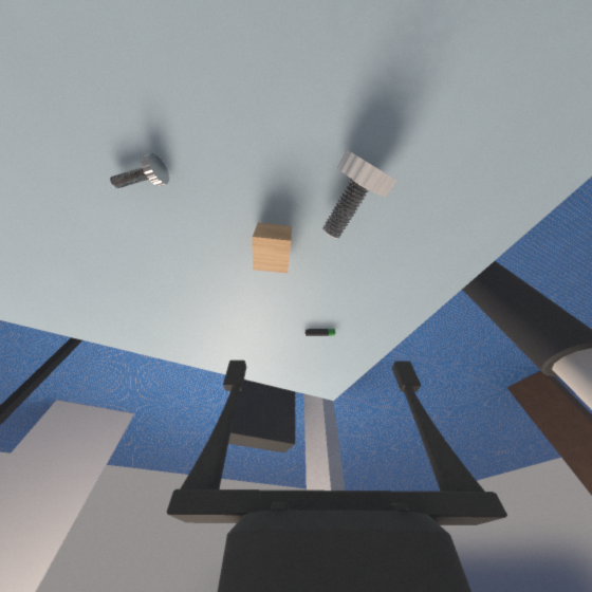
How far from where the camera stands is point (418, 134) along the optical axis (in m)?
0.185

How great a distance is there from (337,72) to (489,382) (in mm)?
2369

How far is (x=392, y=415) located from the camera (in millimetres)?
2150

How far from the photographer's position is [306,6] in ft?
0.472

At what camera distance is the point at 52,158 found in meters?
0.197

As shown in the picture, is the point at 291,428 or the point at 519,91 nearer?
the point at 519,91

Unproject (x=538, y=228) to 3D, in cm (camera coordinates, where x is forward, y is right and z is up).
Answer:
(99.3, 108.5, 30.0)

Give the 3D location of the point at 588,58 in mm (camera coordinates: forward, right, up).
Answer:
(157, 207, 168)

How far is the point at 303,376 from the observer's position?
41.0 cm

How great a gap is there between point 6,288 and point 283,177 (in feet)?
1.259

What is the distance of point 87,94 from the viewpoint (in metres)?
0.171

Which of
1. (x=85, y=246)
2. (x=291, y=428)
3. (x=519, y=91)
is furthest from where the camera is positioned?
(x=291, y=428)

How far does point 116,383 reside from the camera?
180.8cm

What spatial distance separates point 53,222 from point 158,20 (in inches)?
8.34

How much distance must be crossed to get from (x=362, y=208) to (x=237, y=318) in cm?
21.5

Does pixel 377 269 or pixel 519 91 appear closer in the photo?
pixel 519 91

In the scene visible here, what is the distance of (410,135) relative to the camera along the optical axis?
18.5cm
